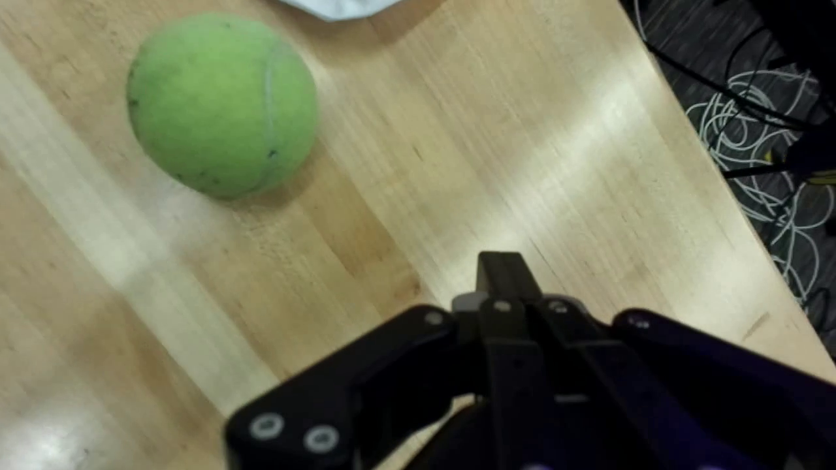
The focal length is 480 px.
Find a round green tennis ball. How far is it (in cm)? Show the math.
Location: (222, 90)
Opposite edges: (166, 172), (277, 36)
Apparent size = sqrt((277 - 166)^2 + (172 - 36)^2) = 176 px
Physical size: about 6.0 cm
Distance = focal length * physical size / apparent size = 480 * 6.0 / 176 = 16.4 cm
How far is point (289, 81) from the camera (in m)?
0.163
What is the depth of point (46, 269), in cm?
19.2
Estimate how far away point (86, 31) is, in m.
0.196
